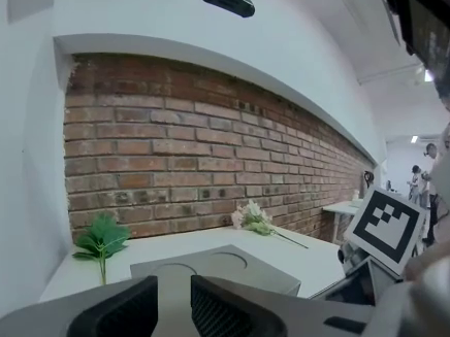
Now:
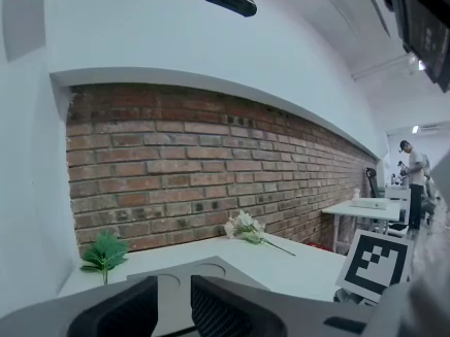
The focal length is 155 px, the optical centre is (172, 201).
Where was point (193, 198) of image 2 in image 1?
[200, 183]
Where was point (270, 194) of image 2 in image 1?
[277, 186]
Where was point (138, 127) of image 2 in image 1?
[145, 102]
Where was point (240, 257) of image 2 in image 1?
[251, 247]
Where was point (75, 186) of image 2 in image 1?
[71, 162]
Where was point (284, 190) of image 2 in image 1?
[290, 183]
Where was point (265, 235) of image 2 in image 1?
[274, 227]
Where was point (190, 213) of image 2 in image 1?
[196, 200]
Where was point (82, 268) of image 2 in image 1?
[75, 255]
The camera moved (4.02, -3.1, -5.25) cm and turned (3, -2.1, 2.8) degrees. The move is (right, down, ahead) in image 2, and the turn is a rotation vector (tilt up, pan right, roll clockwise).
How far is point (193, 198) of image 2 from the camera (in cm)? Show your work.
Same point in image 1: (200, 183)
Lens distortion: small
Corrected for the turn = (200, 183) rotated by (-3, 2.1, -2.8) degrees = (205, 190)
Shift in x = 205 - 193 = 12 px
Pixels from centre = 205 - 172 = 33 px
Depth = (focal length · move right - pixels from centre · move ahead) / shift = (155 · 4.02 - 33 · (-5.25)) / 12 = (623.1 - (-173.25)) / 12 = 796.35 / 12 = 66.4 cm
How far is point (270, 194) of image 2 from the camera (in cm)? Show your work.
Same point in image 1: (277, 186)
Lens distortion: too large to triangulate
Depth by eye ≈ 78.0 cm
